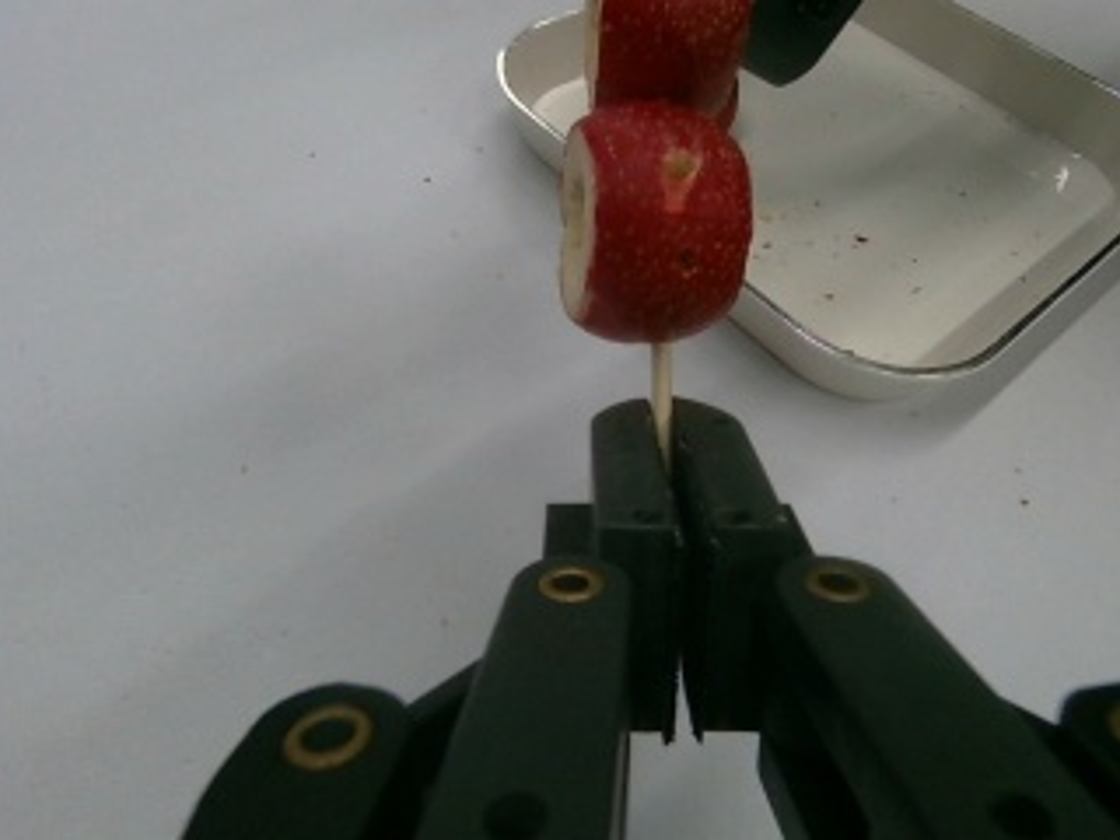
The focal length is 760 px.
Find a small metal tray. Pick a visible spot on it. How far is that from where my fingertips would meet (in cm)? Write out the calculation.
Where the fingertips would meet: at (650, 463), depth ≈ 11.2 cm
Small metal tray: at (971, 180), depth ≈ 21.5 cm
Ahead = object depth − fingertip depth = 21.5 − 11.2 = 10.3 cm
Right of the fingertips ≈ 10.1 cm
Down from the fingertips ≈ -7.5 cm
Straight-line distance = √(ahead² + right² + down²) = √(10.3² + 10.1² + (-7.5)²) = 16.3 cm
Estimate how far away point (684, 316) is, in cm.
8.0
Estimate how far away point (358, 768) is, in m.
0.053
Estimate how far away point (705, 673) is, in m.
0.074
